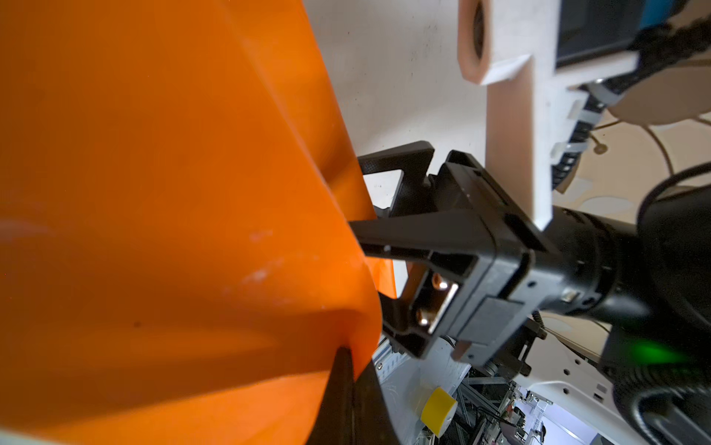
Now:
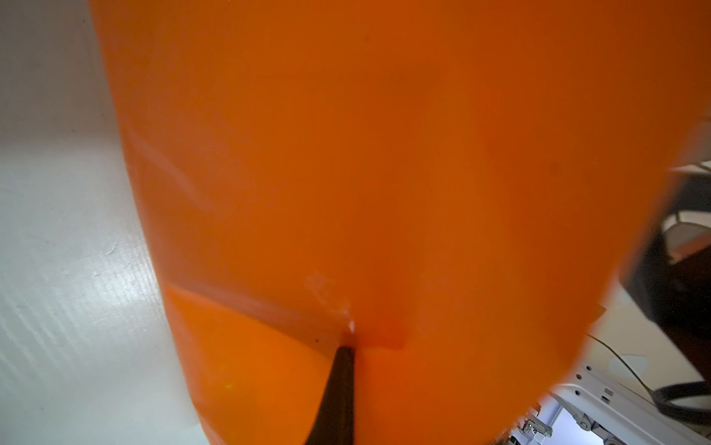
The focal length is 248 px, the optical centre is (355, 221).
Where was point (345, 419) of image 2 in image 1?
on the gripper
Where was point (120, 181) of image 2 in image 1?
out of view
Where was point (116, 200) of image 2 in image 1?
out of view
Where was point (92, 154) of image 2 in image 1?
out of view
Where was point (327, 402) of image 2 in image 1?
on the gripper
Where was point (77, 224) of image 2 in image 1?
out of view
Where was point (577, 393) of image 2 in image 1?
[565, 391]
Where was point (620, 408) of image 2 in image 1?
[613, 412]
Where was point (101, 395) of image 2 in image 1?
out of view
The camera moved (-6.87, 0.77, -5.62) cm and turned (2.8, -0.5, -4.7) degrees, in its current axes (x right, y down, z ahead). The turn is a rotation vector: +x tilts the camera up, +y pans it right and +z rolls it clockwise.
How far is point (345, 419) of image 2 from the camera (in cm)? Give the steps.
Match in image 1: it moves with the camera, so can't triangulate
Depth by eye ≈ 6.2 cm
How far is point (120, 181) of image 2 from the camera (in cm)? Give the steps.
Match in image 1: out of view, so can't triangulate
Depth by eye ≈ 12.4 cm
